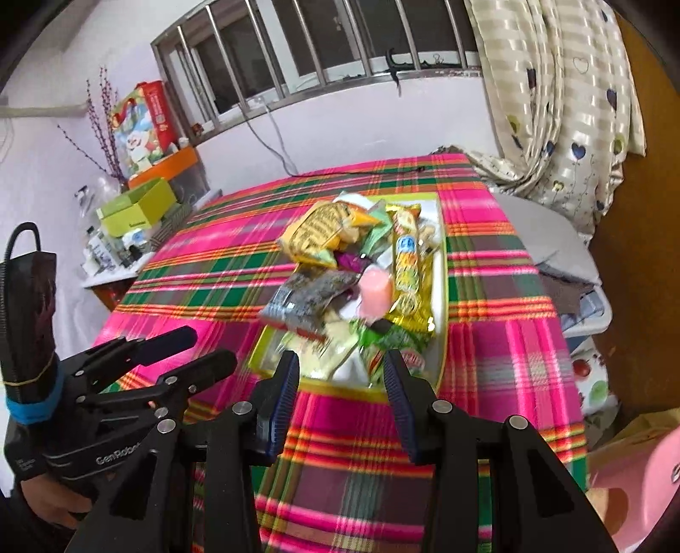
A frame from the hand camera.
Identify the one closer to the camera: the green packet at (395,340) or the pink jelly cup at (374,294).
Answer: the green packet
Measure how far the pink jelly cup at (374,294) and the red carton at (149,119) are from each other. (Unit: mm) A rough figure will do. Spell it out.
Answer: nine hundred seventy-seven millimetres
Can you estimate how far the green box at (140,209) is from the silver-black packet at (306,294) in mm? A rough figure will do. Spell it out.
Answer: six hundred sixty-nine millimetres
